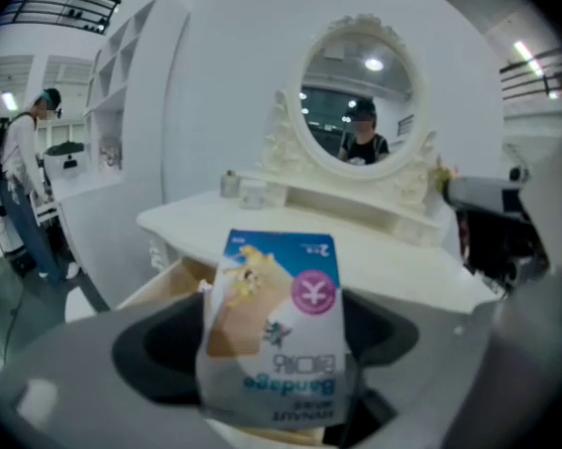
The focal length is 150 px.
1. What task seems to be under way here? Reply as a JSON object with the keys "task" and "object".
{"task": "moving a held box near an open drawer of a dressing table", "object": "bandage box"}
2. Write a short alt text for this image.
A gripper holds an upside-down box in front of a white dressing table in a bright room.
3. What's the camera depth reading for the surface at (x=344, y=205), in inches? No need to be exact. Number only.
21
4. Can you tell how far the surface at (x=249, y=290) is from the camera, in inches? No need to be exact. Number only.
4
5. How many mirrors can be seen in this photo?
There is one mirror.
